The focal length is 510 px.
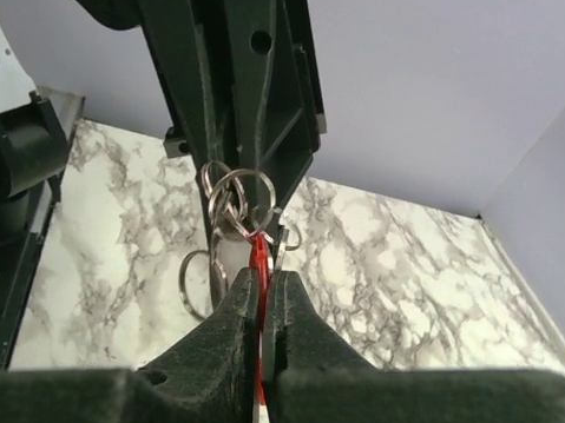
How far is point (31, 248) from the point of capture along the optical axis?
50.3 cm

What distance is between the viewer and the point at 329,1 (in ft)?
2.271

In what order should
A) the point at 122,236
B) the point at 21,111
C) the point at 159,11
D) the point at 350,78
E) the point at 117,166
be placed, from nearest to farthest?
the point at 159,11, the point at 21,111, the point at 122,236, the point at 117,166, the point at 350,78

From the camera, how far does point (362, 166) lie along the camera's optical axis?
88.5cm

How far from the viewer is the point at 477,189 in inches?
37.70

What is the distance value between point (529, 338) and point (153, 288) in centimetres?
53.7

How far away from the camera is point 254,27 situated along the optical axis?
0.191 metres

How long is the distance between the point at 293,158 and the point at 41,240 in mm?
386

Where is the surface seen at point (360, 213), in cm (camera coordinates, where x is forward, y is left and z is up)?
(79.9, -12.2, -0.4)

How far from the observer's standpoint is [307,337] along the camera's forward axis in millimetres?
92

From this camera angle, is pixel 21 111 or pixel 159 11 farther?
pixel 21 111

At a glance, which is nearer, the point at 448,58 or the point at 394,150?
the point at 448,58

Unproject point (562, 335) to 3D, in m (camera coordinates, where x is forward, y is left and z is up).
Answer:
(0.774, -0.433, -0.192)

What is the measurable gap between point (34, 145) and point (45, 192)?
139 millimetres

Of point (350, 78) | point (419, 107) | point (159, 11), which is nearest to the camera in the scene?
point (159, 11)

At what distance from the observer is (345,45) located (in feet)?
2.417

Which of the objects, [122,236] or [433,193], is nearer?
[122,236]

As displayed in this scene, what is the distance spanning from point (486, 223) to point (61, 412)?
40.38 inches

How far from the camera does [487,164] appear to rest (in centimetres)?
92.3

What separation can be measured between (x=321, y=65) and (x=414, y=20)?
0.146 metres

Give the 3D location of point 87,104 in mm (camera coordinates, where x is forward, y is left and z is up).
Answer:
(742, 280, 154)

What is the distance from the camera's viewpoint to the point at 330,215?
764 millimetres

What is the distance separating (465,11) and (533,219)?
377mm
